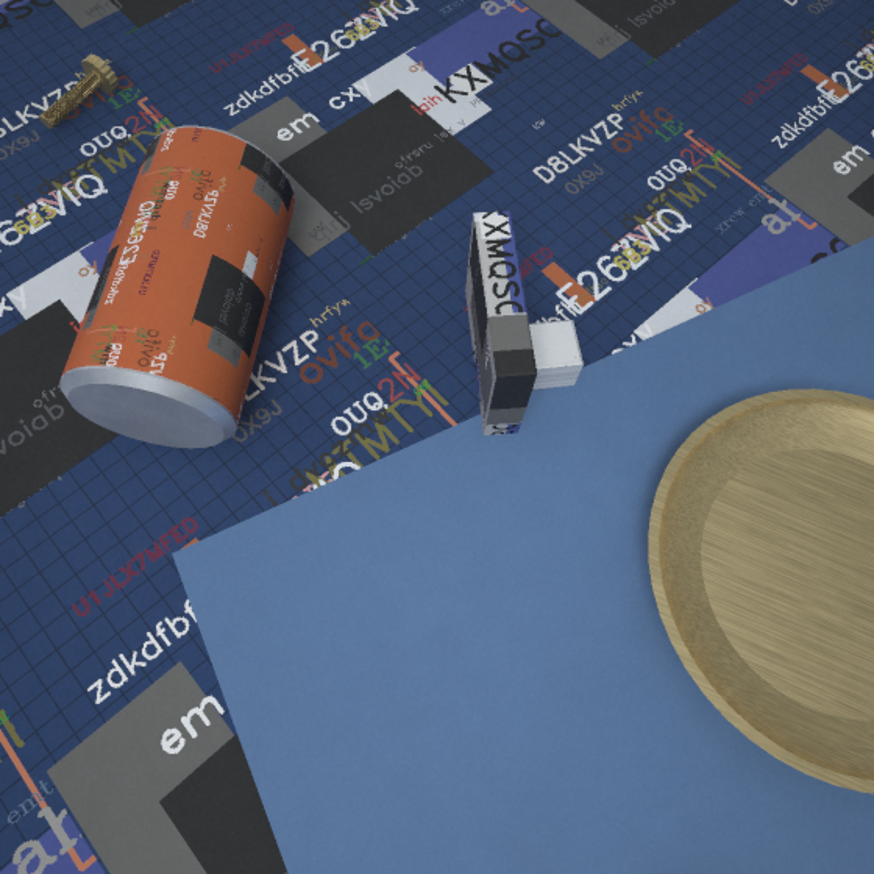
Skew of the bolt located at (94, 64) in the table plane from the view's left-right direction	58 degrees
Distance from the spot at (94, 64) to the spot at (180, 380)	8.9 in
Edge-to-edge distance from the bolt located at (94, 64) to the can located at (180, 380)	3.5 in
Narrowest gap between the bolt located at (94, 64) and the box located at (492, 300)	8.8 in
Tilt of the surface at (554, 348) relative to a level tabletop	0 degrees
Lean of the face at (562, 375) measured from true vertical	0 degrees
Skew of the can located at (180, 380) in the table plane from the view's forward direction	4 degrees
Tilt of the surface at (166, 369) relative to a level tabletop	27 degrees
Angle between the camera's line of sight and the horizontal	67 degrees
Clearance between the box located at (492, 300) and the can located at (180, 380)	3.2 in
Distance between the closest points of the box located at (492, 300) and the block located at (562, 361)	0.2 in
